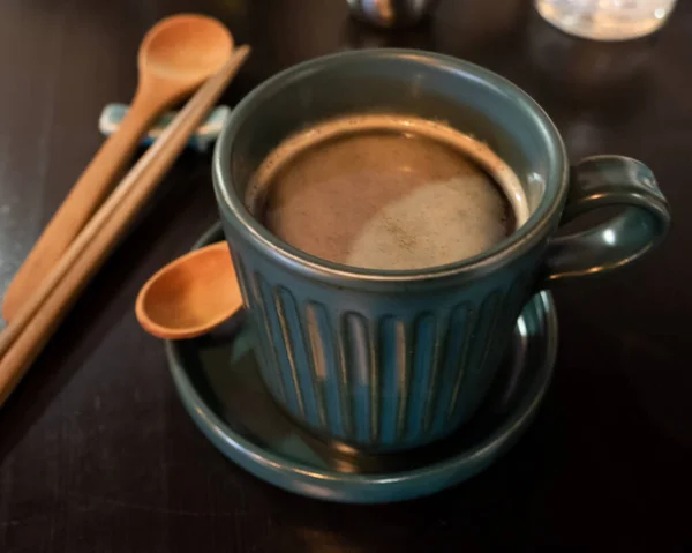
Between the spot at pixel [637, 20] and the teal saucer near [329, 468], how far is it?
1: 48.2 centimeters
2: 25.0 centimeters
2
What's nearer the camera in this picture, the chopstick rest or the wooden spoon near [190, 294]?
1: the wooden spoon
2: the chopstick rest
1
Compare the spot at pixel [281, 214] with the spot at pixel [608, 314]: which one is closer to the camera?
1: the spot at pixel [281, 214]
2: the spot at pixel [608, 314]
1
Is the spot at pixel [637, 20] farther from the camera than the spot at pixel [103, 426]?
1: Yes
2: No
1
Determine whether the teal saucer is positioned at a distance of less than 16 centimeters from the camera.
1: No
2: Yes
1
